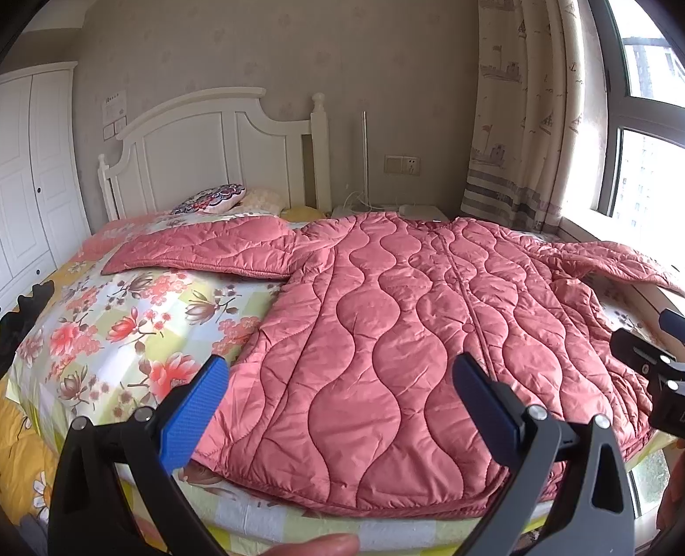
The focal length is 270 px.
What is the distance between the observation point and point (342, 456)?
0.17 metres

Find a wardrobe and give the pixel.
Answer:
(22, 177)

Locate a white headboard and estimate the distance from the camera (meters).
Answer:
(210, 142), 1.157 meters

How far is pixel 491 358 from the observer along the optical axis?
243 mm

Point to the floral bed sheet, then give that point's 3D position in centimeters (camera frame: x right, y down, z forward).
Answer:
(123, 326), at (-31.4, 6.8, 28.9)

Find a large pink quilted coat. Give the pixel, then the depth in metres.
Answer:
(408,326), 0.291 metres

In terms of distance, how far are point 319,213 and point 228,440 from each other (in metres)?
1.15

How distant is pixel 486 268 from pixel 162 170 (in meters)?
1.64

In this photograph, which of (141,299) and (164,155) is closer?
(141,299)

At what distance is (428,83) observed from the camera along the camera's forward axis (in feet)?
3.26

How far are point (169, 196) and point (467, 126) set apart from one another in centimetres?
167.0

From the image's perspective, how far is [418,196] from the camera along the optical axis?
129.7 cm

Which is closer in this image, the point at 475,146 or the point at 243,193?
the point at 475,146

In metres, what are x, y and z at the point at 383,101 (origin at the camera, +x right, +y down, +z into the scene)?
(0.196, -0.827, 1.065)

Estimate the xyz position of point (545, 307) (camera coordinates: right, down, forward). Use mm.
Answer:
(297, 42, 313)

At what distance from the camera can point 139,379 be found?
0.24m

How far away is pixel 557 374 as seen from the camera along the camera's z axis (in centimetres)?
20.3

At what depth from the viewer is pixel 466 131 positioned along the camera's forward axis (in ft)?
3.60

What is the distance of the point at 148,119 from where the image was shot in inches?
41.30

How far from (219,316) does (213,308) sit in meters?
0.03

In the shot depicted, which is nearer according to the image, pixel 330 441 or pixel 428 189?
pixel 330 441
